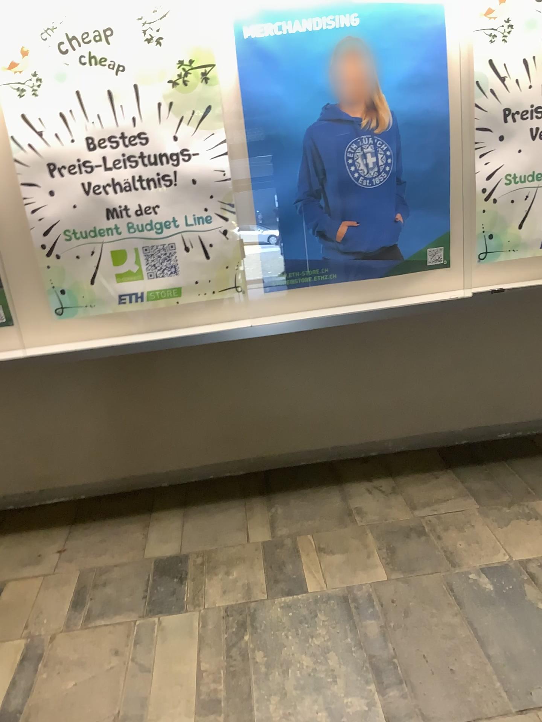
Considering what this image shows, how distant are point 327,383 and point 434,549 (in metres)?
0.92

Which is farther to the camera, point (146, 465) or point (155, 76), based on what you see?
point (146, 465)

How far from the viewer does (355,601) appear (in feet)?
6.74

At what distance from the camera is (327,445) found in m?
2.96

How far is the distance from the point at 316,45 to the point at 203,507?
78.6 inches

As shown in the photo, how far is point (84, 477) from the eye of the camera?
290 cm

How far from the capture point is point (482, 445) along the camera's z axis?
295 centimetres

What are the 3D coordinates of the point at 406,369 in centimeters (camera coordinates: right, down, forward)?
(65, 8, 288)

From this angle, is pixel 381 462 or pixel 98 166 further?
pixel 381 462

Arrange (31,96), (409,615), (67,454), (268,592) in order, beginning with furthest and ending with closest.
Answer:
(67,454) → (31,96) → (268,592) → (409,615)

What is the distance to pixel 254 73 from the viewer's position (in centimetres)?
238

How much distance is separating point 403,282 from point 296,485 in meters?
1.05

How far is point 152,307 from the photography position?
8.68 feet

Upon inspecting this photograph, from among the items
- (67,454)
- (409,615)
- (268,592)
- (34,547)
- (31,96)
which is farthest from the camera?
(67,454)

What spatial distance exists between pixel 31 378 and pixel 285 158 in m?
1.49

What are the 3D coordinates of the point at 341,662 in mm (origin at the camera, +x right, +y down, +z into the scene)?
(216, 933, 1816)

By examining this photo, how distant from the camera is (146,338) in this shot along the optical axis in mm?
2566

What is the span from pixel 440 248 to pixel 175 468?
5.28 ft

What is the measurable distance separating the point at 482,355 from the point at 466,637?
4.64ft

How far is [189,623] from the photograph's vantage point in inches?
80.4

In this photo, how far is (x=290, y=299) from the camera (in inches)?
106

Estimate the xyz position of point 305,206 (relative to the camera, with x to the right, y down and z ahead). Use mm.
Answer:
(149, -624, 2557)

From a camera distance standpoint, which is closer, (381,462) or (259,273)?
(259,273)
